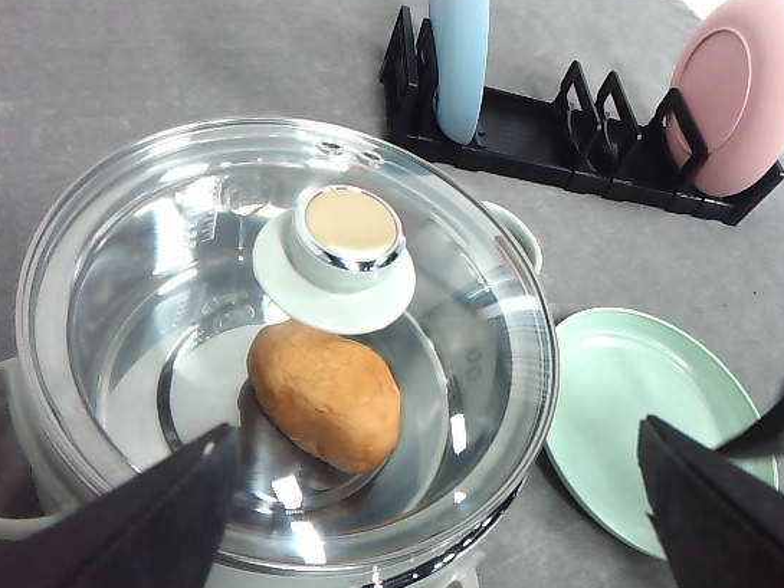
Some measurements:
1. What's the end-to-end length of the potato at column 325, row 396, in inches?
3.6
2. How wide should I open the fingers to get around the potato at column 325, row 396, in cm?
6.1
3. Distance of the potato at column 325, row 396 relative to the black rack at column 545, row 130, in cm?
47.3
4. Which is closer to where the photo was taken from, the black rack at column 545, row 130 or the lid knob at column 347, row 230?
lid knob
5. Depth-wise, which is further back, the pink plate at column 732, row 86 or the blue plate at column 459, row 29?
pink plate
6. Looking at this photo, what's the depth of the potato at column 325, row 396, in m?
0.326
